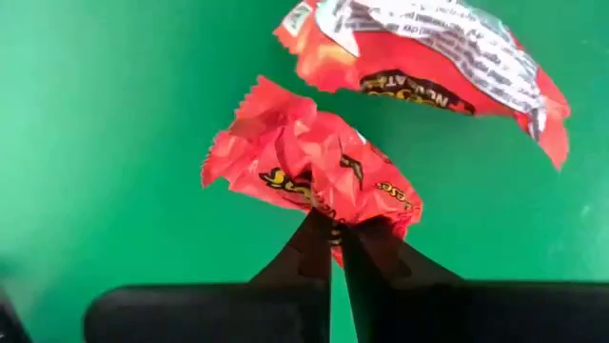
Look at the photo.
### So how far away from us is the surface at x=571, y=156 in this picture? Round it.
Its depth is about 11 cm.

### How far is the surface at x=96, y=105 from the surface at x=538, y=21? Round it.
About 14 cm.

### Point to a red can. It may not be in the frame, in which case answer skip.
skip

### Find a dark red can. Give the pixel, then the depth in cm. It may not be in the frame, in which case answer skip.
skip

